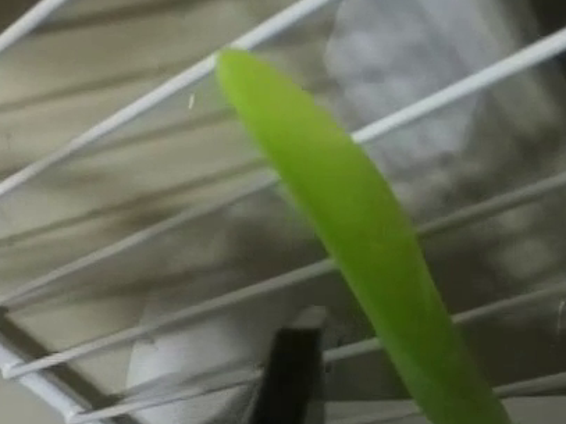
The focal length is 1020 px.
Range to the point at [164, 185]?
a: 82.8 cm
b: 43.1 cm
b: 43.1 cm
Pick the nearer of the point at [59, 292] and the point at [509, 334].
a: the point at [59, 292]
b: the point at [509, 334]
a: the point at [59, 292]
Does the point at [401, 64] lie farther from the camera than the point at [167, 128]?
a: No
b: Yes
b: Yes
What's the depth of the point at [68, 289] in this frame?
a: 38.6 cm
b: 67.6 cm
a: 38.6 cm
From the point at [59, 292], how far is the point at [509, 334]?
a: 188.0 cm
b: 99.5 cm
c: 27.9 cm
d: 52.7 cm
c: 27.9 cm
